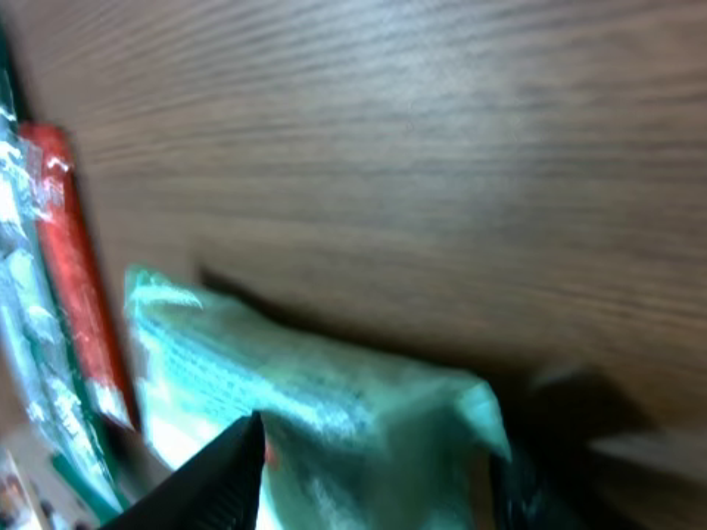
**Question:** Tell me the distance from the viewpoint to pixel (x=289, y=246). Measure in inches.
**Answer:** ~4.7 in

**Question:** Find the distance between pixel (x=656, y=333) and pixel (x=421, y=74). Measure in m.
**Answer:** ~0.055 m

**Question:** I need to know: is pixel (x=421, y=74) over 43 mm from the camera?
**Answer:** Yes

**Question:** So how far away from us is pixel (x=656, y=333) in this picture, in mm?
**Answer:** ~68 mm

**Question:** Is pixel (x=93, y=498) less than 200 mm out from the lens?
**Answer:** No

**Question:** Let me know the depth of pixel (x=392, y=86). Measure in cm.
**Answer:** ~8.5 cm

